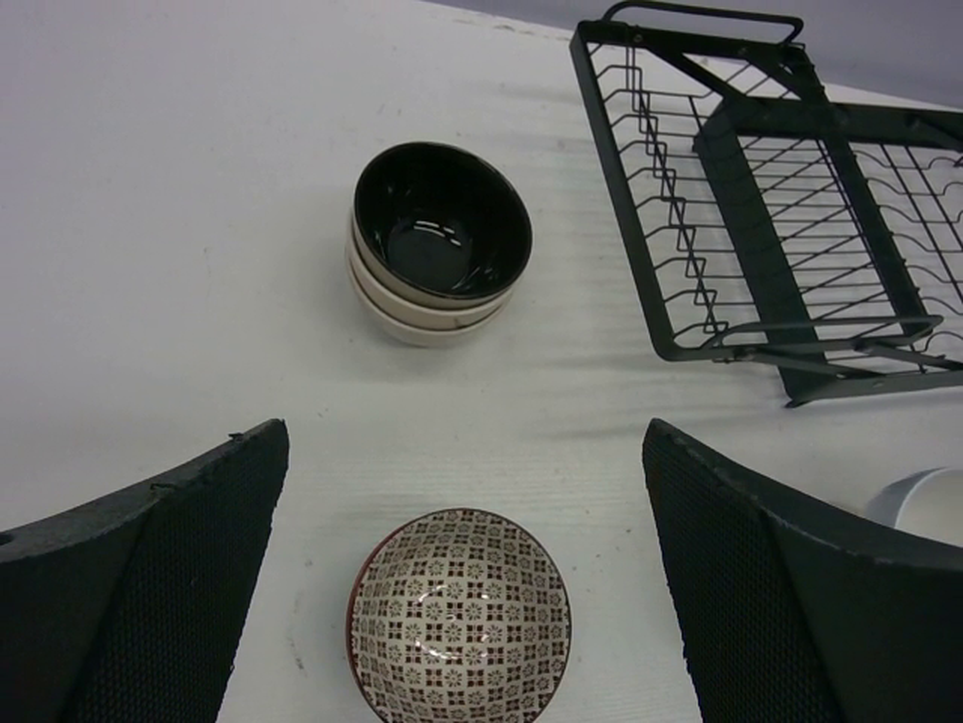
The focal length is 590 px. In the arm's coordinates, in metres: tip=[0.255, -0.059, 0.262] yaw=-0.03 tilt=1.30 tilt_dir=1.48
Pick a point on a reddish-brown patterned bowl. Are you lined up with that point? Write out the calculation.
Reddish-brown patterned bowl: pixel (459, 618)
Going straight down, the gripper lands at: (390, 562)
Error right in the picture ≈ 0.046 m
Error up in the picture ≈ -0.025 m
Picture right, in the arm's axes = (cos(yaw), sin(yaw)) = (cos(-0.03), sin(-0.03)) = (1.000, -0.030)
Picture up, in the arm's axes = (-sin(yaw), cos(yaw)) = (0.030, 1.000)
Move = error right * picture right + error up * picture up = 0.046 * (1.000, -0.030) + (-0.025) * (0.030, 1.000) = (0.045, -0.026) m
Target = tip + move = (0.255, -0.059) + (0.045, -0.026) = (0.300, -0.085) m
Length of the move = sqrt(0.045^2 + (-0.026)^2) = 0.052 m
Lined up (within 0.02 m)? 0.052 >= 0.02, so no
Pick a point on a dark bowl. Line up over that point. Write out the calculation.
Dark bowl: pixel (443, 222)
Going straight down, the gripper lands at: (390, 562)
Error right in the picture ≈ 0.018 m
Error up in the picture ≈ 0.222 m
Picture right, in the arm's axes = (cos(yaw), sin(yaw)) = (cos(-0.03), sin(-0.03)) = (1.000, -0.030)
Picture up, in the arm's axes = (-sin(yaw), cos(yaw)) = (0.030, 1.000)
Move = error right * picture right + error up * picture up = 0.018 * (1.000, -0.030) + 0.222 * (0.030, 1.000) = (0.025, 0.221) m
Target = tip + move = (0.255, -0.059) + (0.025, 0.221) = (0.280, 0.162) m
Length of the move = sqrt(0.025^2 + 0.221^2) = 0.222 m
Lined up already (within 0.02 m)? 0.222 >= 0.02, so no
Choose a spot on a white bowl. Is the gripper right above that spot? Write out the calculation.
White bowl: pixel (440, 320)
Going straight down, the gripper lands at: (390, 562)
Error right in the picture ≈ 0.018 m
Error up in the picture ≈ 0.141 m
Picture right, in the arm's axes = (cos(yaw), sin(yaw)) = (cos(-0.03), sin(-0.03)) = (1.000, -0.030)
Picture up, in the arm's axes = (-sin(yaw), cos(yaw)) = (0.030, 1.000)
Move = error right * picture right + error up * picture up = 0.018 * (1.000, -0.030) + 0.141 * (0.030, 1.000) = (0.022, 0.140) m
Target = tip + move = (0.255, -0.059) + (0.022, 0.140) = (0.277, 0.081) m
Length of the move = sqrt(0.022^2 + 0.140^2) = 0.142 m
Lined up (within 0.02 m)? 0.142 >= 0.02, so no
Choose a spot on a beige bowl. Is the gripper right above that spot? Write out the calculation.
Beige bowl: pixel (413, 335)
Going straight down, the gripper lands at: (390, 562)
Error right in the picture ≈ 0.005 m
Error up in the picture ≈ 0.143 m
Picture right, in the arm's axes = (cos(yaw), sin(yaw)) = (cos(-0.03), sin(-0.03)) = (1.000, -0.030)
Picture up, in the arm's axes = (-sin(yaw), cos(yaw)) = (0.030, 1.000)
Move = error right * picture right + error up * picture up = 0.005 * (1.000, -0.030) + 0.143 * (0.030, 1.000) = (0.009, 0.143) m
Target = tip + move = (0.255, -0.059) + (0.009, 0.143) = (0.264, 0.084) m
Length of the move = sqrt(0.009^2 + 0.143^2) = 0.143 m
Lined up (within 0.02 m)? 0.143 >= 0.02, so no
